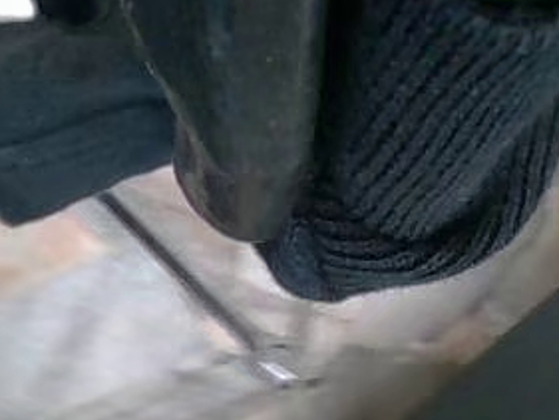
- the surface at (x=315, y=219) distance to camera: 8 cm.
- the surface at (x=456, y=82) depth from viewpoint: 6 cm.
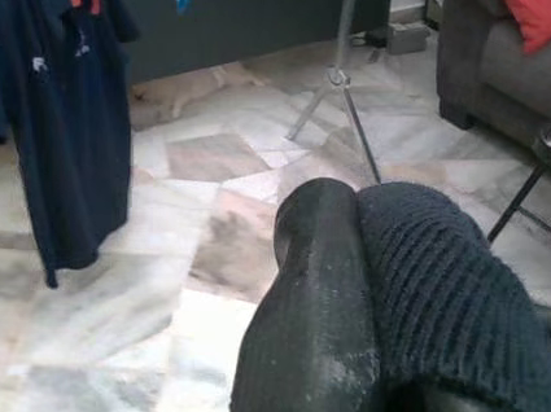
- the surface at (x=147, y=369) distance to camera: 102 cm.
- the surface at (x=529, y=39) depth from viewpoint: 129 cm.
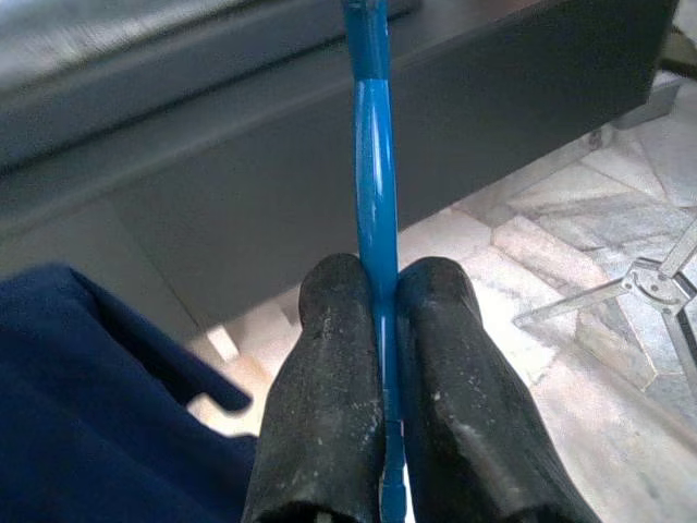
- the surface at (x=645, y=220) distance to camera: 101 cm.
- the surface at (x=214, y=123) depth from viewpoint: 57 cm.
